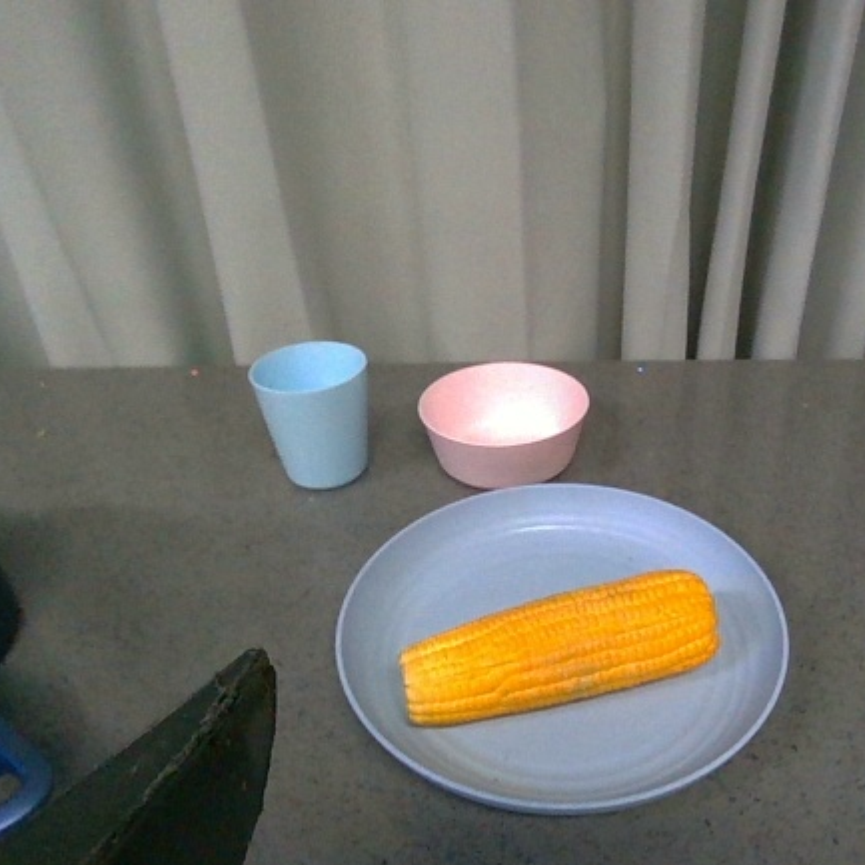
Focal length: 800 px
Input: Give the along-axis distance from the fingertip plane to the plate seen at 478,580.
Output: 29.5 centimeters forward.
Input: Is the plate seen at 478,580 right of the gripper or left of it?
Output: Looks like left.
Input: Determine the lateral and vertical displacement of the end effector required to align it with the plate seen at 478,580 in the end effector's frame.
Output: It's 4.2 centimeters left and 20.5 centimeters down in the gripper's frame.
